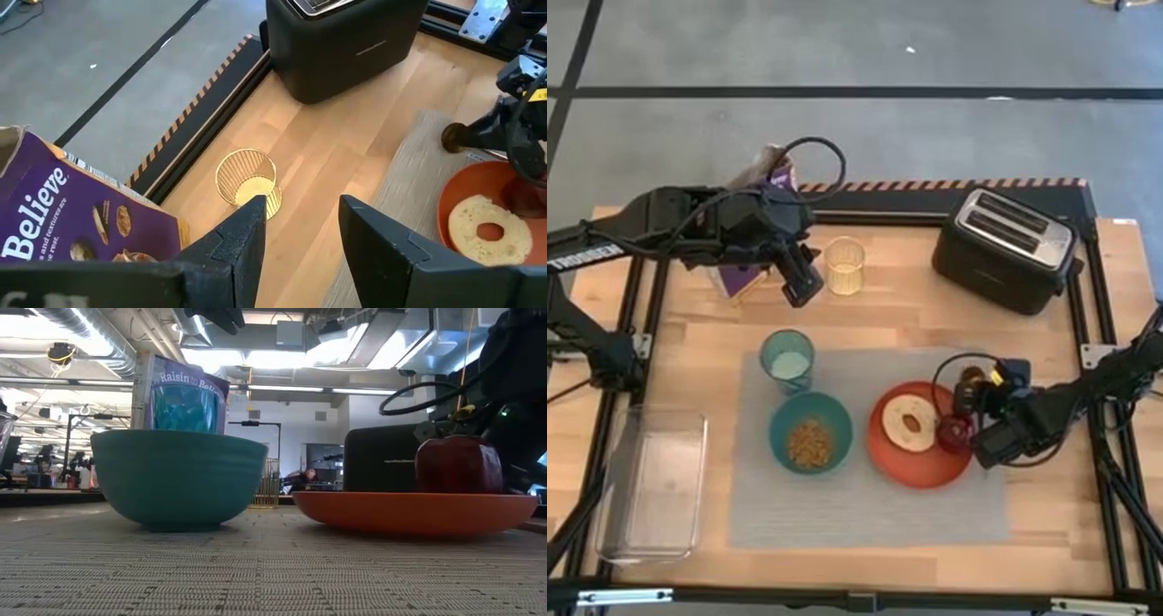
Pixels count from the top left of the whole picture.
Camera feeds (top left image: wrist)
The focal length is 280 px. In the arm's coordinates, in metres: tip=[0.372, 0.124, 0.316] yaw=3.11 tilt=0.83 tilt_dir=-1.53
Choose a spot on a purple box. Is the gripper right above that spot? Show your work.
Purple box: at (69, 213)
Spot straight below the gripper: (302, 274)
Offset right in the image ~ -0.179 m
Offset up in the image ~ 0.024 m
Image right, in the arm's axes = (cos(yaw), sin(yaw)) = (cos(3.11), sin(3.11)) = (-1.000, 0.032)
Image up, in the arm's axes = (-sin(yaw), cos(yaw)) = (-0.032, -1.000)
Move = offset right * image right + offset up * image up = -0.179 * (-1.000, 0.032) + 0.024 * (-0.032, -1.000) = (0.178, -0.030) m
Target = tip + move = (0.372, 0.124) + (0.178, -0.030) = (0.550, 0.094) m
Length of the move = sqrt(0.178**2 + (-0.030)**2) = 0.181 m
Lined up (within 0.02 m)? 0.181 >= 0.02, so no
